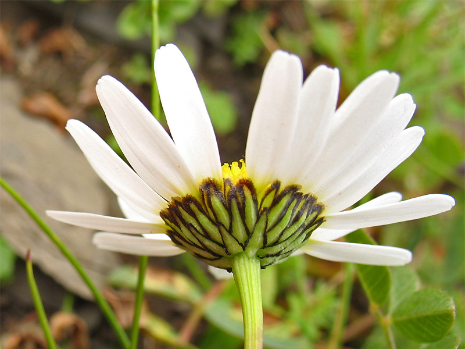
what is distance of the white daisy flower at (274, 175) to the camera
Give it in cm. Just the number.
7.4
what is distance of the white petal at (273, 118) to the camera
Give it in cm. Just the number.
6.9
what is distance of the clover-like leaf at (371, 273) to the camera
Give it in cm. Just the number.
8.6
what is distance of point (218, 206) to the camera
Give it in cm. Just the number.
7.4
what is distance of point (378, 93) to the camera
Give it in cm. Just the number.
6.7
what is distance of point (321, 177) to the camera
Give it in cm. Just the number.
7.3
